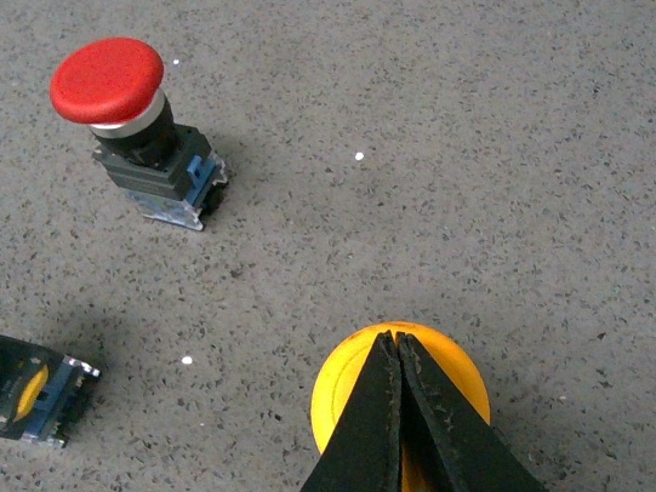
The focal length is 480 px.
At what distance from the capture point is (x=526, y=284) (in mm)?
191

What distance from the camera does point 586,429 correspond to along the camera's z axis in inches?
6.44

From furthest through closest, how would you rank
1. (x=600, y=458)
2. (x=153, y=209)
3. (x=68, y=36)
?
(x=68, y=36), (x=153, y=209), (x=600, y=458)

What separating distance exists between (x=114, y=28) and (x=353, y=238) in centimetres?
21.5

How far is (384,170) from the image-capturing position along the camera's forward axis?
0.739 feet

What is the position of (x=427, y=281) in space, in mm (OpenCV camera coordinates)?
(40, 15, 196)

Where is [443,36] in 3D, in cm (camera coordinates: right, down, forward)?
(6.4, -11.6, 26.5)

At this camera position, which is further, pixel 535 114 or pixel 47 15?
pixel 47 15

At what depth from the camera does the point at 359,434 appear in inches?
2.75

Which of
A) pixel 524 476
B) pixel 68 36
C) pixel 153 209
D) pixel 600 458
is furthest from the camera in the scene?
pixel 68 36

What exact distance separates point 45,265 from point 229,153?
0.323 feet

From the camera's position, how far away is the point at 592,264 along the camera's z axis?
0.628ft

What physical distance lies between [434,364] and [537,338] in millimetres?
113

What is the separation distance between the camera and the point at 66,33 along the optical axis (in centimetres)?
30.3

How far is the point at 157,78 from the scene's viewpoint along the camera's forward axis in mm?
168

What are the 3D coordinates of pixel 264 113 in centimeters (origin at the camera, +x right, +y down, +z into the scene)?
(-3.3, -6.9, 25.1)

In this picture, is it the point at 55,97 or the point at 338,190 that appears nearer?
the point at 55,97

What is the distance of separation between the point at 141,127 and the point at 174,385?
97 mm

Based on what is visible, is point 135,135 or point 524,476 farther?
point 135,135

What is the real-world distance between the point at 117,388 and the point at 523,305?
0.529 ft

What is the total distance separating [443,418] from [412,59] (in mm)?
227

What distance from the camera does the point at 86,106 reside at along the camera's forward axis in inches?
6.34

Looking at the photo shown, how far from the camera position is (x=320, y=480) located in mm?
62
